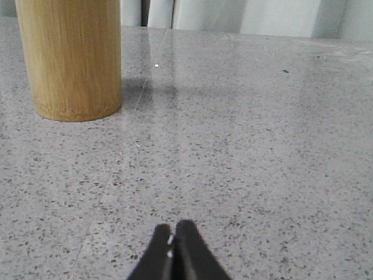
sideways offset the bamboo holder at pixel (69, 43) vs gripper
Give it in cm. Should be 8.4 centimeters left.
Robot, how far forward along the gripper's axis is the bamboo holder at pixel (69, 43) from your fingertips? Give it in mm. I'd say 203 millimeters.
